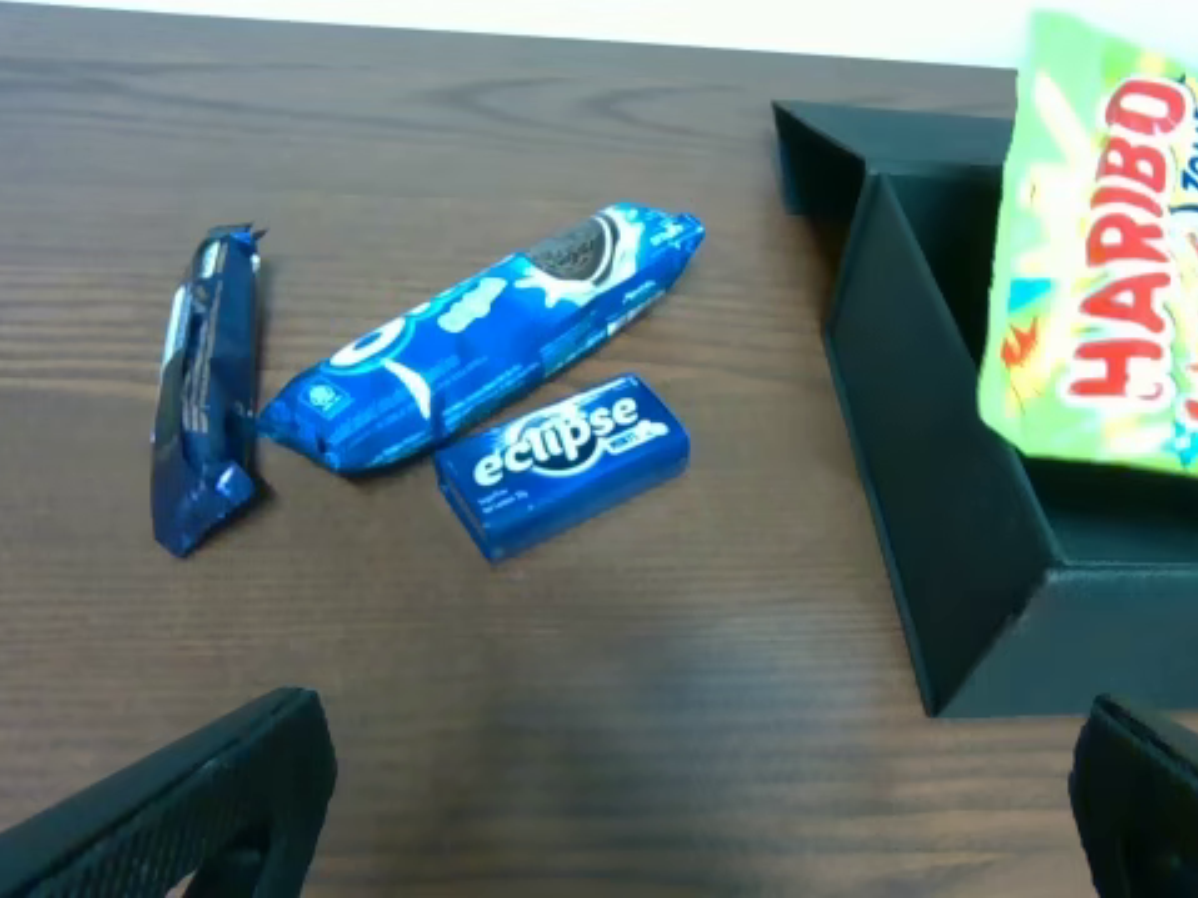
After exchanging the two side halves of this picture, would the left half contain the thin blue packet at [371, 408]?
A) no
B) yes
A
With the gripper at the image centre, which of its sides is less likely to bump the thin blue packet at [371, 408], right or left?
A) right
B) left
A
